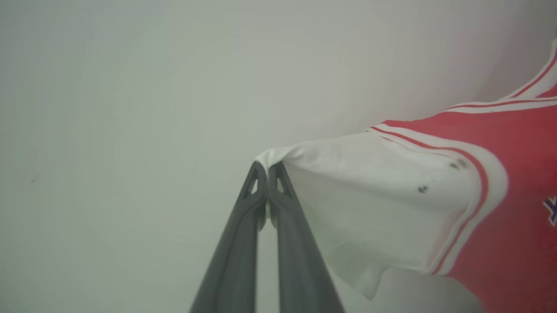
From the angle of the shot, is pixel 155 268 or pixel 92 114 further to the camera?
pixel 155 268

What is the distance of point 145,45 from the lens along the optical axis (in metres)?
0.27

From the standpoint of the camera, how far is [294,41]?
0.866ft

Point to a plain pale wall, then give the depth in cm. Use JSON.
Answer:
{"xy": [131, 109], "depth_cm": 28.7}

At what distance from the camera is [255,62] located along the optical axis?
0.846 ft

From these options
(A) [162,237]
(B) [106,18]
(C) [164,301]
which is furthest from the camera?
(C) [164,301]

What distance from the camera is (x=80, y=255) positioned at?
1.061ft

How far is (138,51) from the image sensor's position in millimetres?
271

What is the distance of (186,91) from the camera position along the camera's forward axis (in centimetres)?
27.0

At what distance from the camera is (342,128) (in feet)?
0.88

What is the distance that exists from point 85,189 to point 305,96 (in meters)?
0.34

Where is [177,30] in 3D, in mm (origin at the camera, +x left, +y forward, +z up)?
(127, 267, 152)

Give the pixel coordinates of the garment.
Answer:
[501, 208]

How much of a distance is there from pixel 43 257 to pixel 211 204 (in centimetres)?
31.5

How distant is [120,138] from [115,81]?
0.08 metres

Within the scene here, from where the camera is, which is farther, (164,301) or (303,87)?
(164,301)

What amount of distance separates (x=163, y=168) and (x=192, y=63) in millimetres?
142

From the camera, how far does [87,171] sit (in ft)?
0.98

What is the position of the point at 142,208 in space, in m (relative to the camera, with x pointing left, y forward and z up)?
(0.190, 0.297, -0.083)
